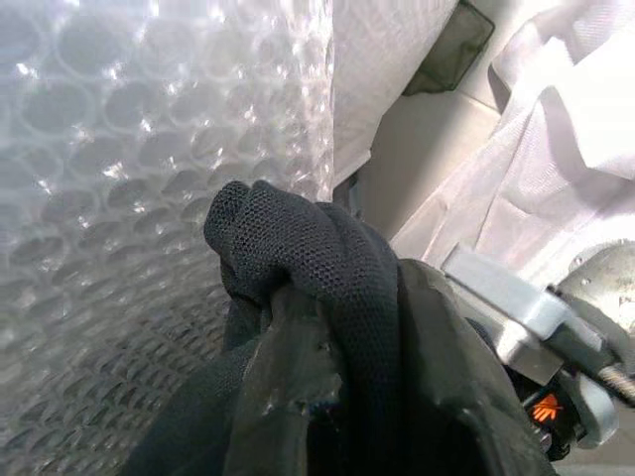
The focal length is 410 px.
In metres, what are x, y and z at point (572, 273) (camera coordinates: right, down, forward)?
(0.104, 0.015, 0.166)

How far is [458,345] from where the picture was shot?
0.062 m

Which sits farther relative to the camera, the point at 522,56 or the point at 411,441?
the point at 522,56

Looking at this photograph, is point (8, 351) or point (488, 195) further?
point (488, 195)

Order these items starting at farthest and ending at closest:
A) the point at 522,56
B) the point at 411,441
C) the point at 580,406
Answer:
the point at 522,56 → the point at 580,406 → the point at 411,441

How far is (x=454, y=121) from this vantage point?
0.497m

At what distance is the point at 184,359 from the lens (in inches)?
6.53

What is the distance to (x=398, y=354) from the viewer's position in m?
0.068

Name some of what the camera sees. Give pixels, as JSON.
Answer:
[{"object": "black mesh garment", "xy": [318, 267]}]

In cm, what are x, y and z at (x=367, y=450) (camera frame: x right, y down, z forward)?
(0.7, 3.4, 6.4)

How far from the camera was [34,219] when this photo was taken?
0.247 ft

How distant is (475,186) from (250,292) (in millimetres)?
413

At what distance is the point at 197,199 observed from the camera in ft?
0.323

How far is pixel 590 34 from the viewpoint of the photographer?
0.361m

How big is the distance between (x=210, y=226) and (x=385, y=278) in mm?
42

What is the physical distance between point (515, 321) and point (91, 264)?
0.368 ft

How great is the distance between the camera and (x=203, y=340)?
0.552 feet

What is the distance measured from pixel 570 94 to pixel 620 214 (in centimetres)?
10.9
